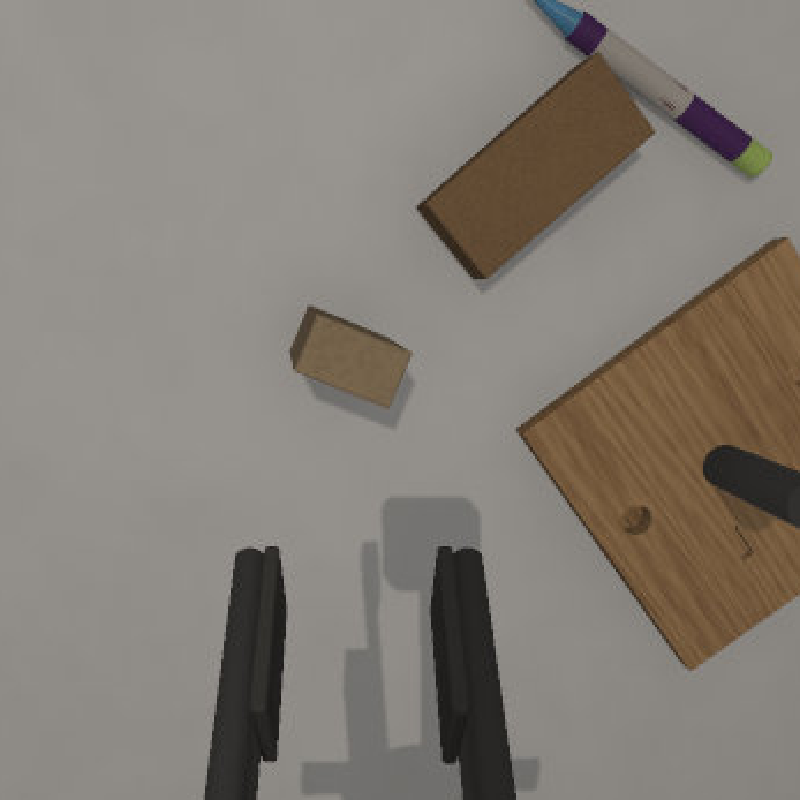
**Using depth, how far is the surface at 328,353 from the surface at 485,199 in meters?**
0.10

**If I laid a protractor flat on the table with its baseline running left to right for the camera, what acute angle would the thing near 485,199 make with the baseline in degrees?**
40

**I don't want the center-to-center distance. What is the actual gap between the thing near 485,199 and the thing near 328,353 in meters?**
0.05

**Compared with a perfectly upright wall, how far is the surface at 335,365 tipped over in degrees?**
90

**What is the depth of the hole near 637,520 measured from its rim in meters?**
0.01

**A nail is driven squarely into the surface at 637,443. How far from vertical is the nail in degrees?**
0

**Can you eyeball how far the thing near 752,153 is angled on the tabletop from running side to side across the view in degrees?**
33

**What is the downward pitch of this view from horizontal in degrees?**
76

